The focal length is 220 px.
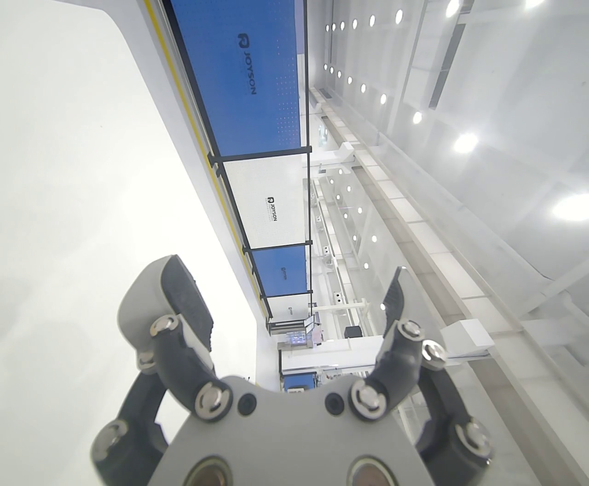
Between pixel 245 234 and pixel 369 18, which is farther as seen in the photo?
pixel 369 18

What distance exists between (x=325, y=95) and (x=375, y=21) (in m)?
2.73

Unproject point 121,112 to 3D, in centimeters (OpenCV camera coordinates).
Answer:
(-22.9, -19.3, 27.7)

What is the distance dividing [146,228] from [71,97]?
0.530 feet

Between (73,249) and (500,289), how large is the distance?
3832 millimetres

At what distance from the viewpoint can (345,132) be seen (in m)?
5.67

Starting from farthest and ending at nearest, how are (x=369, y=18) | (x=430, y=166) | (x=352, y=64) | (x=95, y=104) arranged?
(x=352, y=64) → (x=369, y=18) → (x=430, y=166) → (x=95, y=104)

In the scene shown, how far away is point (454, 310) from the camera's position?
319.6cm

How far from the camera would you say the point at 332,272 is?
6.14 meters

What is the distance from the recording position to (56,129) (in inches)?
7.44

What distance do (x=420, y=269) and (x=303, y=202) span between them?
2.91 metres

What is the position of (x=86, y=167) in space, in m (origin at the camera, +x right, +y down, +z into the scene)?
(-0.220, -0.094, 0.220)

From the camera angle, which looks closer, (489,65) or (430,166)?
(489,65)

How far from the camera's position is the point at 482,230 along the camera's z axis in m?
2.80

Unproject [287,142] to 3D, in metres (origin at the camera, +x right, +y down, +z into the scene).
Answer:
(-0.023, -1.181, 2.182)

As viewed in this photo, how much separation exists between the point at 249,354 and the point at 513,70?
381.4 centimetres

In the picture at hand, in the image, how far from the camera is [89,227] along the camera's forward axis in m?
0.22

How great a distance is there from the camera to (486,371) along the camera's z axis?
9.000 feet

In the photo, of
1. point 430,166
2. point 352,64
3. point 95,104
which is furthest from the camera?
point 352,64

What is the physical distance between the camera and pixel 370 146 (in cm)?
517.1

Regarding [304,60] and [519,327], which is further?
[519,327]

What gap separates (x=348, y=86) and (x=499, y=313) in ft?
21.35

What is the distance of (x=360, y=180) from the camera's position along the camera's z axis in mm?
5398
